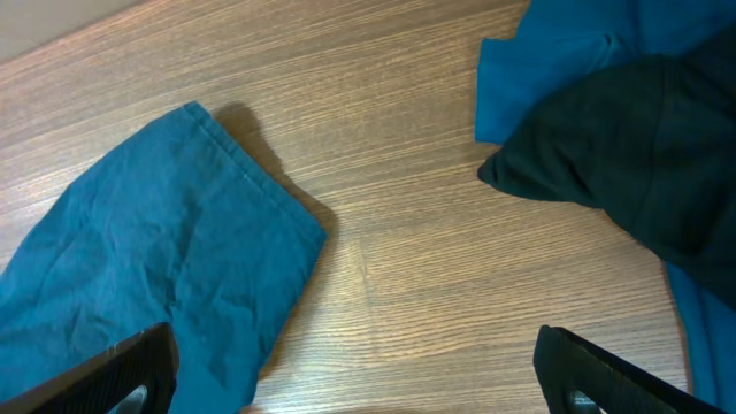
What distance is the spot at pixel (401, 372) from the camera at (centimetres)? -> 29.4 centimetres
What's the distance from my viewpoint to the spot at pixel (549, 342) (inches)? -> 3.5 inches
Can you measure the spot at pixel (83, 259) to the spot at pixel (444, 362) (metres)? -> 0.325 metres
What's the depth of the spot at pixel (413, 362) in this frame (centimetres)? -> 29.3 centimetres
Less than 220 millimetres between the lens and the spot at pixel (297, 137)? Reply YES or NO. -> NO
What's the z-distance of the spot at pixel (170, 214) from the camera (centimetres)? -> 30.8 centimetres
